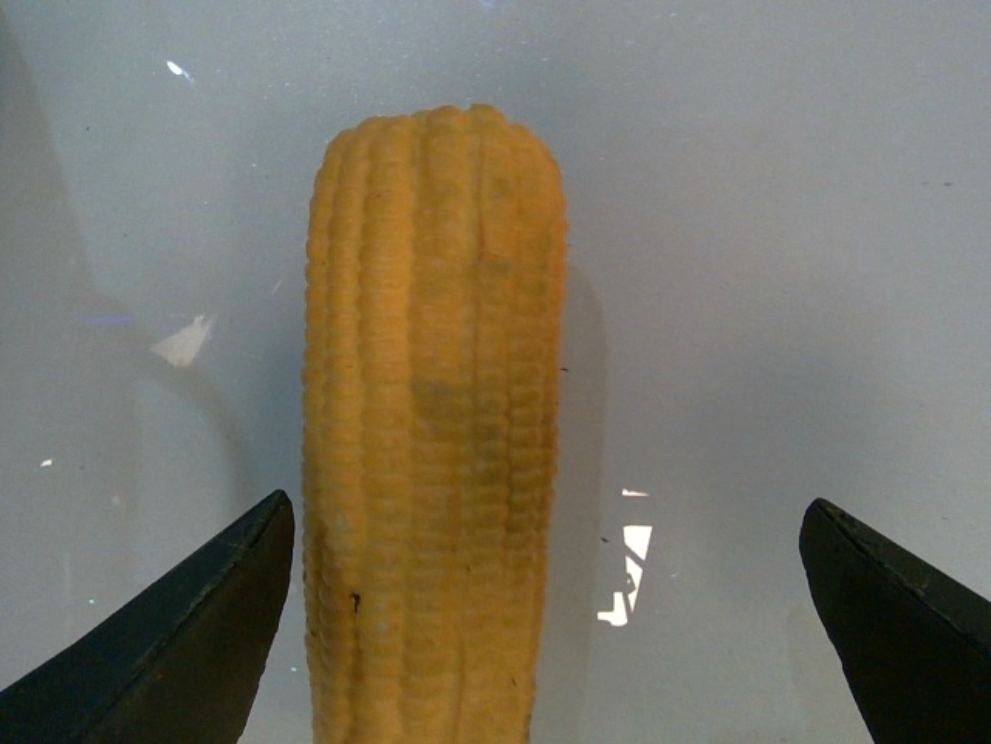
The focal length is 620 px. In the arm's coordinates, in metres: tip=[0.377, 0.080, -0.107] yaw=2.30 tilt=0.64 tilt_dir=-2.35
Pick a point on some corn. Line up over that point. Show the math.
Corn: at (434, 434)
Spot straight below the gripper: (542, 513)
Gap right in the picture ≈ -0.019 m
Gap up in the picture ≈ 0.013 m
Picture right, in the arm's axes = (cos(yaw), sin(yaw)) = (cos(2.30), sin(2.30)) = (-0.666, 0.746)
Picture up, in the arm's axes = (-sin(yaw), cos(yaw)) = (-0.746, -0.666)
Move = gap right × picture right + gap up × picture up = -0.019 × (-0.666, 0.746) + 0.013 × (-0.746, -0.666) = (0.003, -0.023) m
Target = tip + move = (0.377, 0.080) + (0.003, -0.023) = (0.380, 0.057) m
Distance to move = √(0.003² + (-0.023)²) = 0.023 m
Lined up before moving (within 0.02 m)? 0.023 ≥ 0.02, so no
